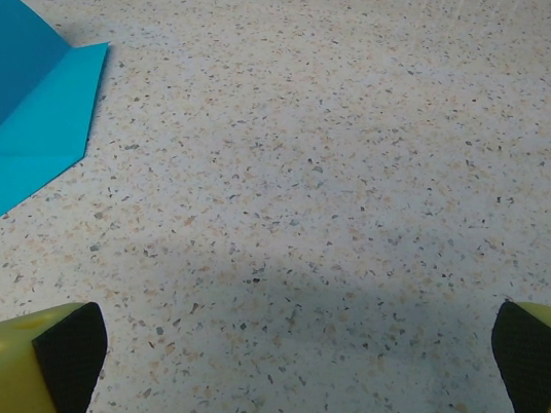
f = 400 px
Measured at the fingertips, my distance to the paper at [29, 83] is 23.2 cm.
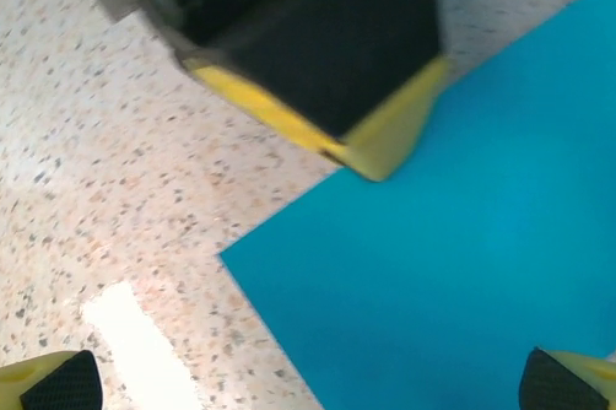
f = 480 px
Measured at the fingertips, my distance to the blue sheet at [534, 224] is 9.8 cm.
